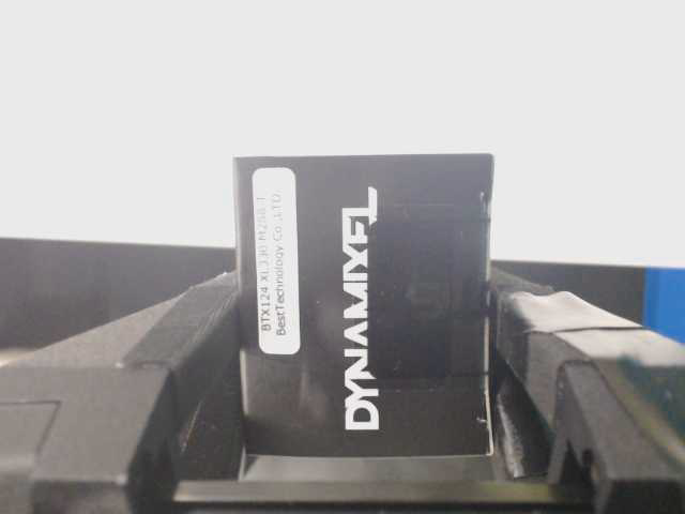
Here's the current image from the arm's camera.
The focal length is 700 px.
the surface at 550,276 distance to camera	35 cm
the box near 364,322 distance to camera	14 cm
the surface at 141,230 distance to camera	28 cm
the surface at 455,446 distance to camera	14 cm
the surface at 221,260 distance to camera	37 cm
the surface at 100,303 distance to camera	38 cm
